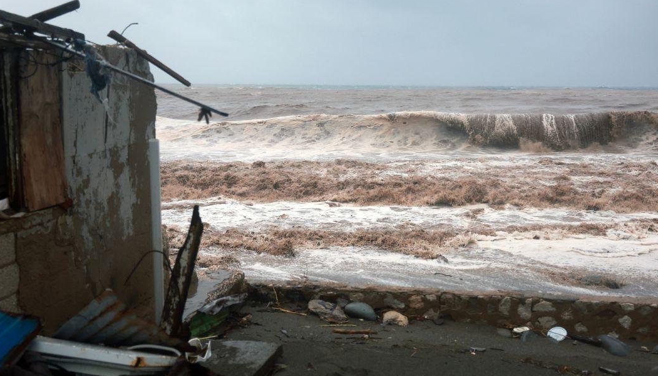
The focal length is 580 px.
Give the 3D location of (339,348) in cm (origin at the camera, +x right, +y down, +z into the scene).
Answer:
(10, 142, 511)

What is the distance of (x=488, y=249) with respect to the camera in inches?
339

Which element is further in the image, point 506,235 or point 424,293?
point 506,235

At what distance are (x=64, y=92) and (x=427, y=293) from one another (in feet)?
13.0

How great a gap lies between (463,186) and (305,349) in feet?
27.2

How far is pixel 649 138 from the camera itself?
20696 mm

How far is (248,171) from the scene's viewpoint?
14424 mm

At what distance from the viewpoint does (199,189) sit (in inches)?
488

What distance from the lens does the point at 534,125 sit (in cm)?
2100

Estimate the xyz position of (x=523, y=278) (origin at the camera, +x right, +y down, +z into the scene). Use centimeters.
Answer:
(250, 116, 739)

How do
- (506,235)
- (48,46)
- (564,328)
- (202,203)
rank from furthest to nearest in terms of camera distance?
(202,203), (506,235), (564,328), (48,46)

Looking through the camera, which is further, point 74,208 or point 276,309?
point 276,309

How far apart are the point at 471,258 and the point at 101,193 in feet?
18.4

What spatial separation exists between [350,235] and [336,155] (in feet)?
30.8

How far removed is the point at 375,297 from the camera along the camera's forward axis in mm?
6114

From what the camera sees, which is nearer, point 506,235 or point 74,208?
point 74,208

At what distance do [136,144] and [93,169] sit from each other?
25.7 inches

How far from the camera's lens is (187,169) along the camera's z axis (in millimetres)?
14633

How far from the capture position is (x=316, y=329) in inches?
220

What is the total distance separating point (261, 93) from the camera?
6462 cm

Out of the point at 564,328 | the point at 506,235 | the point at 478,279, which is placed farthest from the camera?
the point at 506,235

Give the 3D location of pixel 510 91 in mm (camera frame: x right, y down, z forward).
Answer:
(23304, -12315, 73980)

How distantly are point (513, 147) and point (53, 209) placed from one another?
1894 centimetres
